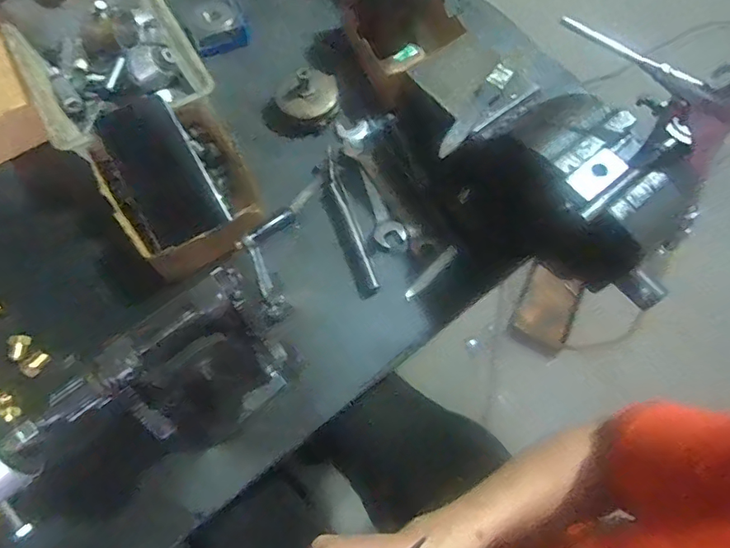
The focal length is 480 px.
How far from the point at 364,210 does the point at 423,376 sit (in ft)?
2.179

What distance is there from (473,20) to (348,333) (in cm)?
49.2

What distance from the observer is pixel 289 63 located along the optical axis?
25.36 inches

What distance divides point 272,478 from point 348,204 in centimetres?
31.1

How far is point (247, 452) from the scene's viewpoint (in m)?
0.444

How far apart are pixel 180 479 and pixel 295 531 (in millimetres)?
141

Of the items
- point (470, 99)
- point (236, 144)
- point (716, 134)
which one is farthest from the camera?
point (236, 144)

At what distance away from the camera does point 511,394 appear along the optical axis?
1.096m

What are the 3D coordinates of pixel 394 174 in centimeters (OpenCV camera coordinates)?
(3.5, -11.7, 57.3)

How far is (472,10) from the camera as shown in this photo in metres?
0.689

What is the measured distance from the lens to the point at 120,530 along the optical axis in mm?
426

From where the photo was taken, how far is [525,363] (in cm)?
110.1

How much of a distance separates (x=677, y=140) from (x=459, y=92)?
19.9cm

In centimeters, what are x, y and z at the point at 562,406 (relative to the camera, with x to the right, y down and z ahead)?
(43.8, 29.3, 106.8)

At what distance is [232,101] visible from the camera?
0.617 m

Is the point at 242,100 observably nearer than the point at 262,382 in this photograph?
No

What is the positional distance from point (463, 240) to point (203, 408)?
319 mm

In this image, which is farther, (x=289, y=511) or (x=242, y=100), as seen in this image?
(x=242, y=100)

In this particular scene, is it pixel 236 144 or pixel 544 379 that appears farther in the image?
pixel 544 379

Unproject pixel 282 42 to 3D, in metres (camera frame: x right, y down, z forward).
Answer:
(-0.112, -0.315, 0.661)

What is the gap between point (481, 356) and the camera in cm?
112.1

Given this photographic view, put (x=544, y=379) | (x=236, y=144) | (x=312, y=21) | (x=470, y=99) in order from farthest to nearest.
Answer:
(x=544, y=379)
(x=312, y=21)
(x=236, y=144)
(x=470, y=99)

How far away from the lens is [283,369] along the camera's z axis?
18.63 inches
